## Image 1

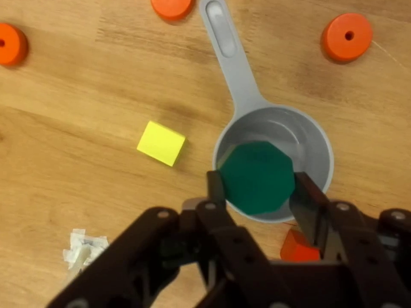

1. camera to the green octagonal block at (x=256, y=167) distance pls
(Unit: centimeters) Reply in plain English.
The distance from the camera to the green octagonal block at (x=256, y=167) is 15.9 centimeters.
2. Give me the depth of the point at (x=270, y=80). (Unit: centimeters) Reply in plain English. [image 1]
By my estimate, the point at (x=270, y=80) is 27.4 centimeters from the camera.
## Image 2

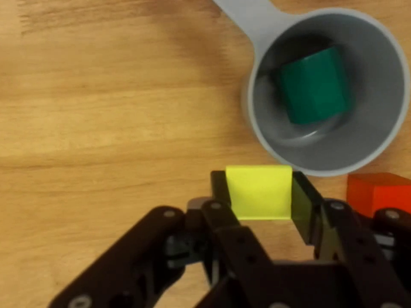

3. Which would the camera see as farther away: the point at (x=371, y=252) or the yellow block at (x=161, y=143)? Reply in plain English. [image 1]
When the point at (x=371, y=252) and the yellow block at (x=161, y=143) are compared by camera distance, the farther is the yellow block at (x=161, y=143).
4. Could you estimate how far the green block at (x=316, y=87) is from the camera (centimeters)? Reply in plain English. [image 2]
The green block at (x=316, y=87) has a depth from the camera of 18.2 centimeters.
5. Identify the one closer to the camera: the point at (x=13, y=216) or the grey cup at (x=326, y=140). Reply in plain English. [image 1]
Of the two, the point at (x=13, y=216) and the grey cup at (x=326, y=140), the one nearest the camera is the grey cup at (x=326, y=140).
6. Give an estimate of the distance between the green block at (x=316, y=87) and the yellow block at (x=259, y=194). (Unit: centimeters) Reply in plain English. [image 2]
The direct distance between the green block at (x=316, y=87) and the yellow block at (x=259, y=194) works out to 7.2 centimeters.
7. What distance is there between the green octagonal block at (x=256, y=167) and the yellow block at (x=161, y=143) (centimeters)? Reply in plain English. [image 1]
The distance separating the green octagonal block at (x=256, y=167) and the yellow block at (x=161, y=143) is roughly 12.0 centimeters.
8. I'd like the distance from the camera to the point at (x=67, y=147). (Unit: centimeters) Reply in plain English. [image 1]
Looking through the camera, the point at (x=67, y=147) is about 29.7 centimeters away.
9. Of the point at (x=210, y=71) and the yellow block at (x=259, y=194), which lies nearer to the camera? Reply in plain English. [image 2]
Looking at the point at (x=210, y=71) and the yellow block at (x=259, y=194), the camera sits closer to the yellow block at (x=259, y=194).
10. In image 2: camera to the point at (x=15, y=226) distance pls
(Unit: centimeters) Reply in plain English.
From where the picture was taken, the point at (x=15, y=226) is about 22.4 centimeters away.
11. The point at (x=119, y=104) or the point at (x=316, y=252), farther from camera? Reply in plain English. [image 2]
Of the point at (x=119, y=104) and the point at (x=316, y=252), the one with the larger depth is the point at (x=119, y=104).
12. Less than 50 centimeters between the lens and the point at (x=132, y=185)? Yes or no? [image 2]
yes
